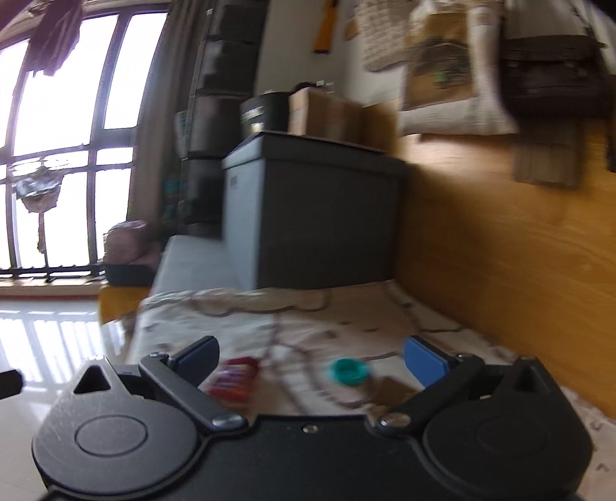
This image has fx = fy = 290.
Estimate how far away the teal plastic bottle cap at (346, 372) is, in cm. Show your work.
Actual span ~ 5.5 cm
Edges: (331, 372), (369, 372)
Span in the image = 369 - 331 = 38 px
Depth = focal length * actual span / span in the image = 290 * 5.5 / 38 = 42.0 cm
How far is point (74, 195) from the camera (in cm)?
146.7
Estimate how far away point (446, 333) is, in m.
0.534
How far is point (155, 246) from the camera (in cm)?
151.0
